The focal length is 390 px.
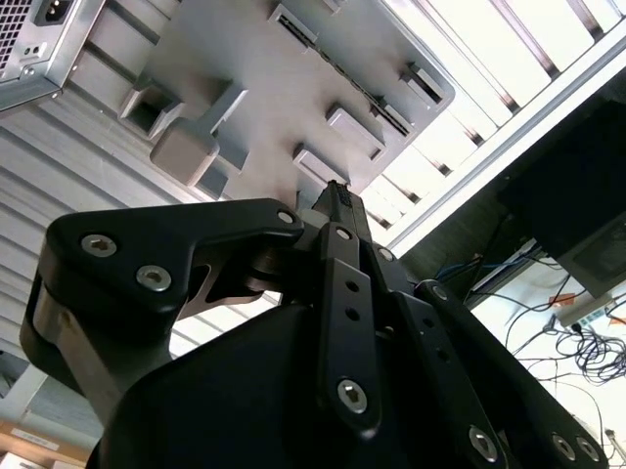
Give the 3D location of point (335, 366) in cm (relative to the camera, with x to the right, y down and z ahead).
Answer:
(0.4, 2.4, 7.0)

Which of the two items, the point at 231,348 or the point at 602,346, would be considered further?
the point at 602,346

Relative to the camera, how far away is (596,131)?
1081 millimetres

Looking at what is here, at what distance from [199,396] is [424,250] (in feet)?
4.670

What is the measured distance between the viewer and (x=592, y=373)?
1566mm

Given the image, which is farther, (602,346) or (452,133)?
(602,346)

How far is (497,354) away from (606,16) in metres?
0.342

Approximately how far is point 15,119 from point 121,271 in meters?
0.372

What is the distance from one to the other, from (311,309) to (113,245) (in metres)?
0.045

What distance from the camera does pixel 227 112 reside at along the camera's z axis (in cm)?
28.0

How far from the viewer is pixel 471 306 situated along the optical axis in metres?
1.357

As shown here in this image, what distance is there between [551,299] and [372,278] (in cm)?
148.9

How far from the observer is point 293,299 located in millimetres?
113

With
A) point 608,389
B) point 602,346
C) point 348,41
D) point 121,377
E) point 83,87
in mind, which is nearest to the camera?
point 121,377

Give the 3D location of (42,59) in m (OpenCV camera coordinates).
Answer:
(-0.209, -0.134, 0.297)

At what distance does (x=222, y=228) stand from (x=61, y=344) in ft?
0.141

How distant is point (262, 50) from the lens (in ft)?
1.018

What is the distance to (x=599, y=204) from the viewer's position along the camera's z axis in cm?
95.4

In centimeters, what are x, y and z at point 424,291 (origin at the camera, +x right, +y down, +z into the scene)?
(3.5, 1.9, 12.0)

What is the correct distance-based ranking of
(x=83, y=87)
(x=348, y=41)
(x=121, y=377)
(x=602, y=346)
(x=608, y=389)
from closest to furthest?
(x=121, y=377) → (x=348, y=41) → (x=83, y=87) → (x=602, y=346) → (x=608, y=389)

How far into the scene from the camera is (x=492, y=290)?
4.325ft

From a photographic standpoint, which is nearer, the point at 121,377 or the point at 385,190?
the point at 121,377

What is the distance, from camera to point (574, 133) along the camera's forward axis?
1138 mm
